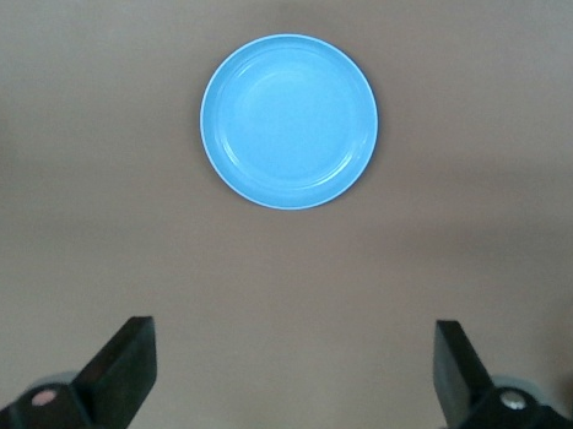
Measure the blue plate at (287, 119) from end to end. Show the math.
Physical span ≈ 20.1 cm
Edges: (200, 121), (377, 121)
Span in pixels = 377 - 200 = 177 px
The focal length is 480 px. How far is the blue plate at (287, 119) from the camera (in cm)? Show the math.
Distance = focal length · physical span / span in pixels = 480 · 20.1 / 177 = 54.5 cm
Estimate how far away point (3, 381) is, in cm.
61.7
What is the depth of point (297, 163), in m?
0.560
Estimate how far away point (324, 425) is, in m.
0.636
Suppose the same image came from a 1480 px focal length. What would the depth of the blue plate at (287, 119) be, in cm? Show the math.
Distance = focal length · physical span / span in pixels = 1480 · 20.1 / 177 = 168.1 cm
